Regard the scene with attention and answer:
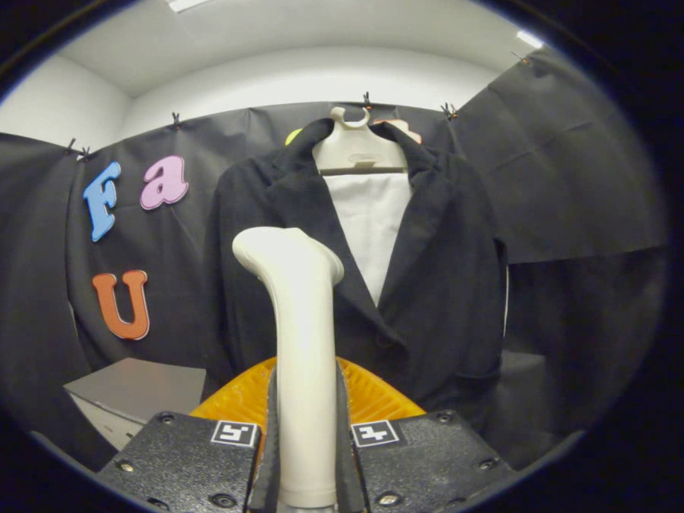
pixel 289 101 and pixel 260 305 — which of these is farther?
pixel 289 101

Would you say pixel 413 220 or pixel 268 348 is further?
pixel 413 220

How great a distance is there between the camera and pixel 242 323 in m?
0.262

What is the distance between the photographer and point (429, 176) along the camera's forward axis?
0.292 metres

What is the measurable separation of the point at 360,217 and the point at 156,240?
74.3cm

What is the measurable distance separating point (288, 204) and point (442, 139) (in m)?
0.937

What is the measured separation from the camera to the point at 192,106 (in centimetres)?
69.9

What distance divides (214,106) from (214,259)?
903 mm

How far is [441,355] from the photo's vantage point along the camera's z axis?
0.852 ft

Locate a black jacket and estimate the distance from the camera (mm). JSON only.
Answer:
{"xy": [440, 279], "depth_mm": 285}

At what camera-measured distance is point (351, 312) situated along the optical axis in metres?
0.257

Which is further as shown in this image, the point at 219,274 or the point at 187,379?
the point at 187,379

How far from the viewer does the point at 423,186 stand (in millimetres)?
287

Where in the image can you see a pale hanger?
[358,148]

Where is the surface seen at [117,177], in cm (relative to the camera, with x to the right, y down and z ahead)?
(-88.4, -38.1, 60.4)

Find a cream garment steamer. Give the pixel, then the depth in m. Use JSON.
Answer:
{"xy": [300, 326], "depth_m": 0.113}

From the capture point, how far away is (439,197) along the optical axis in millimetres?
284

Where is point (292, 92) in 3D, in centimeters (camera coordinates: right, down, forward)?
(-17.4, -79.0, 78.0)

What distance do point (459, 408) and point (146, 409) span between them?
1.768 feet

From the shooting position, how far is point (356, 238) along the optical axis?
0.297 m

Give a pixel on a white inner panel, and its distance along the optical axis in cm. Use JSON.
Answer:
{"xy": [372, 220], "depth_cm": 30.3}
